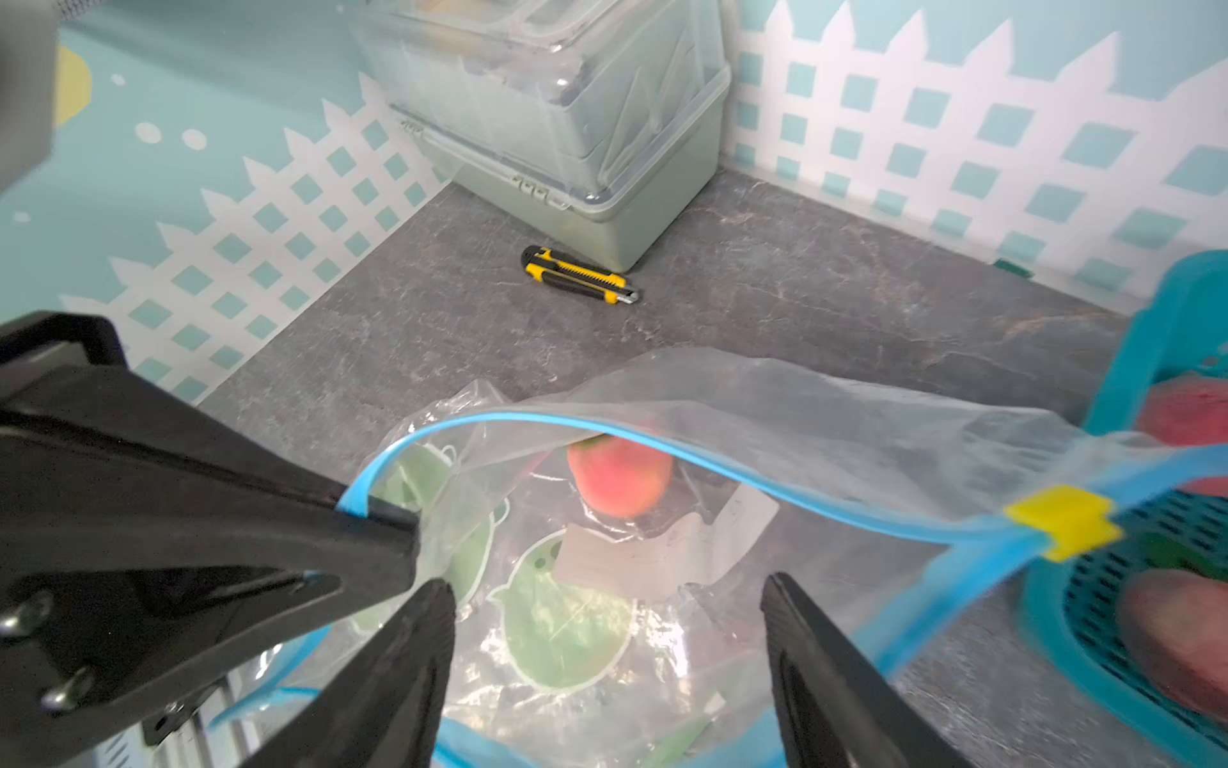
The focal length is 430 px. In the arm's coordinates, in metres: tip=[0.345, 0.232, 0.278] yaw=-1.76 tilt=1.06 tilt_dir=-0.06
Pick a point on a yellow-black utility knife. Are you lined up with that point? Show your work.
Yellow-black utility knife: pixel (552, 267)
Spot straight below the gripper: (687, 659)
Gap right in the image ≈ -0.118 m
Gap up in the image ≈ 0.363 m
Image right, in the arm's axes = (cos(yaw), sin(yaw)) = (cos(-1.76), sin(-1.76)) = (-0.188, -0.982)
Image up, in the arm's axes = (-sin(yaw), cos(yaw)) = (0.982, -0.188)
Move = gap right × image right + gap up × image up = -0.118 × (-0.188, -0.982) + 0.363 × (0.982, -0.188) = (0.379, 0.048) m
Goal = tip + move = (0.345, 0.232) + (0.379, 0.048) = (0.724, 0.280) m
Length of the move = √(0.379² + 0.048²) = 0.382 m
Lined up (within 0.02 m)? 0.382 ≥ 0.02, so no
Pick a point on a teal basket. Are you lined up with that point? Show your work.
Teal basket: pixel (1063, 635)
Spot straight below the gripper: (687, 659)
Gap right in the image ≈ 0.176 m
Gap up in the image ≈ 0.005 m
Image right, in the arm's axes = (cos(yaw), sin(yaw)) = (cos(-1.76), sin(-1.76)) = (-0.188, -0.982)
Image up, in the arm's axes = (-sin(yaw), cos(yaw)) = (0.982, -0.188)
Move = gap right × image right + gap up × image up = 0.176 × (-0.188, -0.982) + 0.005 × (0.982, -0.188) = (-0.028, -0.174) m
Goal = tip + move = (0.345, 0.232) + (-0.028, -0.174) = (0.317, 0.058) m
Length of the move = √((-0.028)² + (-0.174)²) = 0.176 m
Lined up (within 0.02 m)? 0.176 ≥ 0.02, so no
